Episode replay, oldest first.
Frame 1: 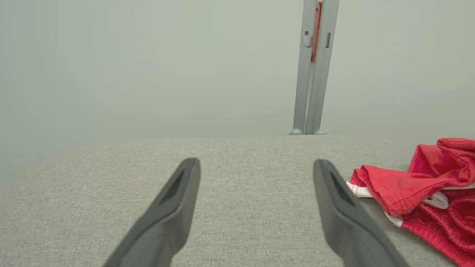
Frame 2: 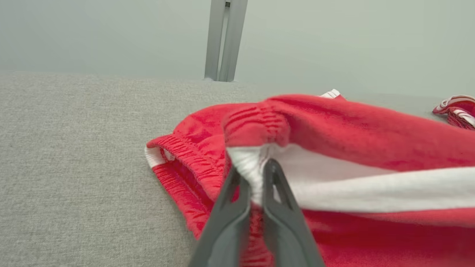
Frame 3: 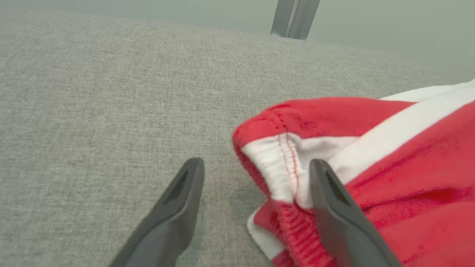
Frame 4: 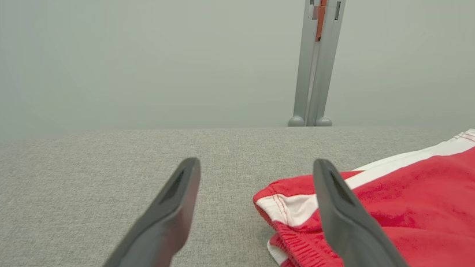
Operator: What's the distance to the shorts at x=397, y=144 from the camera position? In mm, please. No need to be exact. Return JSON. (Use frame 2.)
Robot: {"result_mm": 108}
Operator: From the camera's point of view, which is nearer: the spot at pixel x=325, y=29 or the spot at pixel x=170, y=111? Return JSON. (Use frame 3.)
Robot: {"result": "spot at pixel x=170, y=111"}
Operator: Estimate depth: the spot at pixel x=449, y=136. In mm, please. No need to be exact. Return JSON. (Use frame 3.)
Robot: {"result_mm": 132}
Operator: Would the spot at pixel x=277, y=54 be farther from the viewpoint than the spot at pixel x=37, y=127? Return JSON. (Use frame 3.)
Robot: {"result": true}
